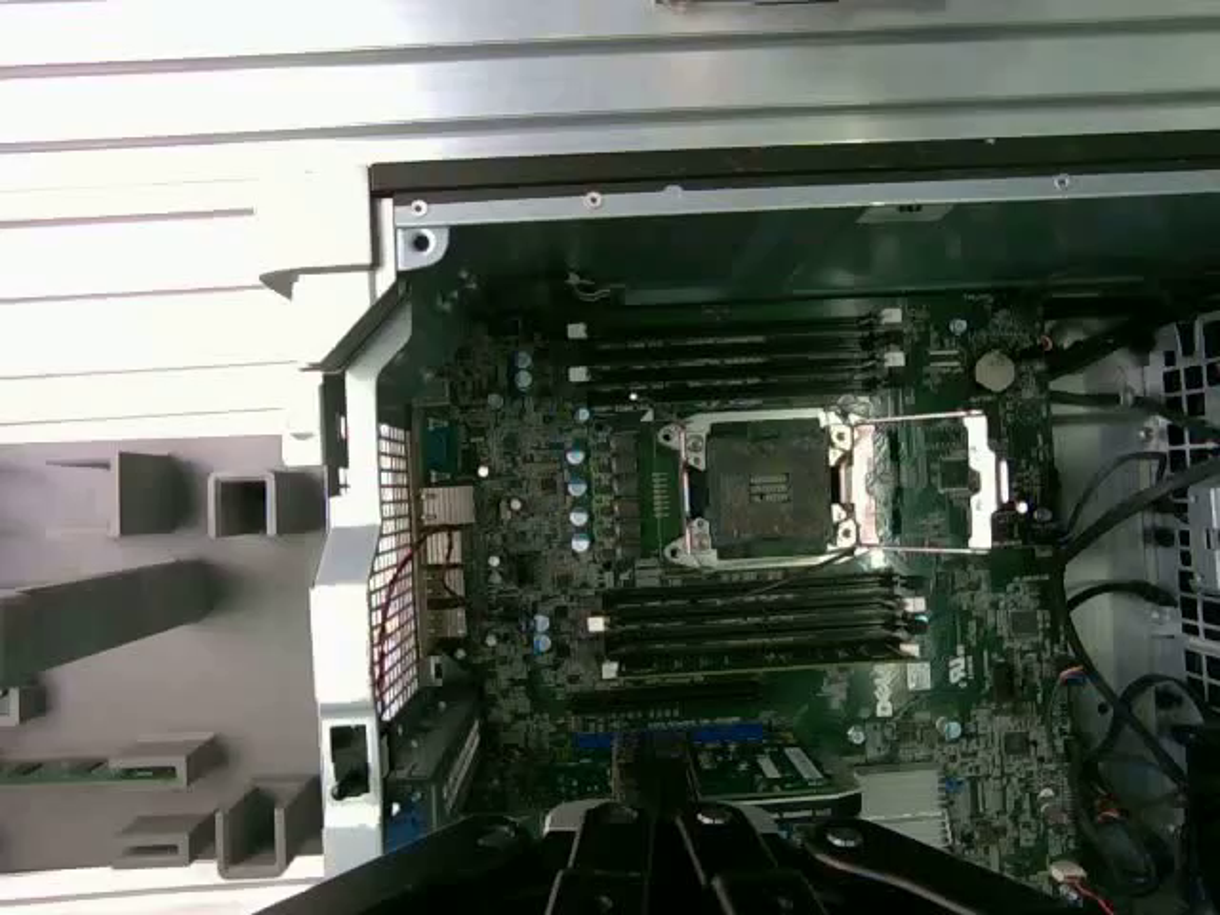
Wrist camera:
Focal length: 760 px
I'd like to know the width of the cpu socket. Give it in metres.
roughly 0.071 m
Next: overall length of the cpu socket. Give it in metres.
roughly 0.139 m
